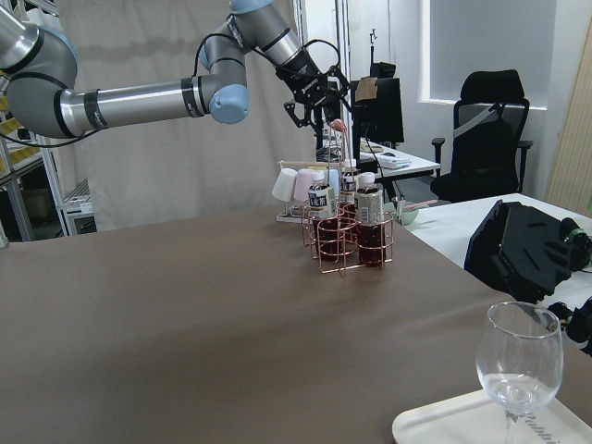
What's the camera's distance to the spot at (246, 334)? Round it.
0.78 m
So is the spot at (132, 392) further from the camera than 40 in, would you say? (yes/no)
no
